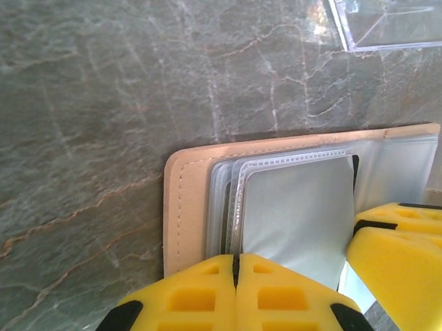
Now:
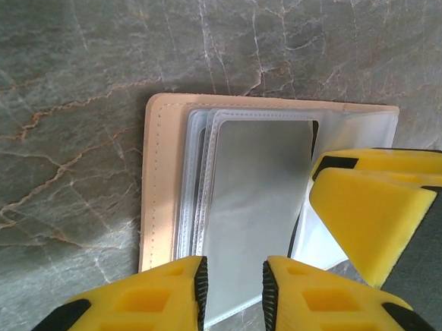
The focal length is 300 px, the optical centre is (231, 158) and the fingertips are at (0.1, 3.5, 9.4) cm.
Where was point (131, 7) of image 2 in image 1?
[125, 101]
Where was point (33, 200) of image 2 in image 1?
out of view
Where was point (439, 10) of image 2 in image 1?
out of view
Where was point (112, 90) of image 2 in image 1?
[103, 197]
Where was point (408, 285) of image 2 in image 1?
out of view
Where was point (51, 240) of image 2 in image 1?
out of view
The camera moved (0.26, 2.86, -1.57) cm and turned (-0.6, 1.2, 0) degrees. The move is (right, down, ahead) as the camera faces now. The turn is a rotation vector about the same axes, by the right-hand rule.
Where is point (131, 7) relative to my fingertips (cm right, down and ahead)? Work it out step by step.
Same point in image 1: (125, 101)
Lens distortion: small
Corrected for the turn = (125, 101) rotated by (0.6, -1.2, 0) degrees = (118, 97)
Parallax in y = 97 - 7 = 90 px
Pixels from centre = 97 - 158 = -61 px
Depth = (focal length * move down - pixels from centre * move ahead) / parallax = (300 * 2.86 - (-61) * (-1.57)) / 90 = (858 - 95.77) / 90 = 762.23 / 90 = 8.5 cm
Right of the camera = (x - centre x) * depth / focal length = (131 - 231) * 8.5 / 300 = -2.8 cm
Down from the camera = (y - centre y) * depth / focal length = (7 - 158) * 8.5 / 300 = -4.3 cm
Offset = (right, down, depth) - fingertips = (-2.8, -4.3, 8.5) - (0.1, 3.5, 9.4) = (-2.9, -7.8, -0.9) cm
Between the fingers? no
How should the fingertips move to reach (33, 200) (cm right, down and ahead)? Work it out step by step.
Same point in image 1: out of view, so can't triangulate
Depth ≈ 8.4 cm
Right of the camera = (x - centre x) * depth / focal length = (33 - 231) * 8.4 / 300 = -5.5 cm
Down from the camera = (y - centre y) * depth / focal length = (200 - 158) * 8.4 / 300 = 1.2 cm
Offset = (right, down, depth) - fingertips = (-5.5, 1.2, 8.4) - (0.1, 3.5, 9.4) = (-5.6, -2.3, -1.0) cm
Between the fingers? no
